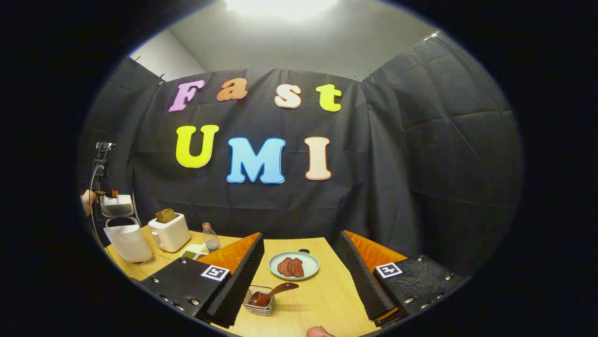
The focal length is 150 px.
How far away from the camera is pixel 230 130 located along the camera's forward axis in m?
0.86

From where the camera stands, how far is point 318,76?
3.410 ft

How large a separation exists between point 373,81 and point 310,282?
1.54 metres

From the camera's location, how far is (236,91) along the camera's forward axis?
87.4 cm

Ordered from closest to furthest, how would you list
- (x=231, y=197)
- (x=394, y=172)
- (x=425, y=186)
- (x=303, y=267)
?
(x=303, y=267) < (x=425, y=186) < (x=394, y=172) < (x=231, y=197)

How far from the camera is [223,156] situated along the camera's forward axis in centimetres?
84.6

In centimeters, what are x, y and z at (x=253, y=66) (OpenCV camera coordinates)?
(-40.3, -103.5, 95.9)

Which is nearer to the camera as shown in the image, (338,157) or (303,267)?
(303,267)

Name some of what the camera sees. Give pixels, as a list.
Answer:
- wooden spoon (271, 294)
- desk (322, 299)

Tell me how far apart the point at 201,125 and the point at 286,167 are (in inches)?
26.34

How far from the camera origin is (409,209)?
578mm

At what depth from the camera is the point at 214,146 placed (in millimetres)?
836

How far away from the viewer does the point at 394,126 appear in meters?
0.76

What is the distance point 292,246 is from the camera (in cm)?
66.2

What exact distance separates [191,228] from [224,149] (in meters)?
0.68

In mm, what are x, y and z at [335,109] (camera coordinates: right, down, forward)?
(266, -514, 1004)

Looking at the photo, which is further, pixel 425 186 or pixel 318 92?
pixel 318 92

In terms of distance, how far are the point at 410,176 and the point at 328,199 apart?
510mm
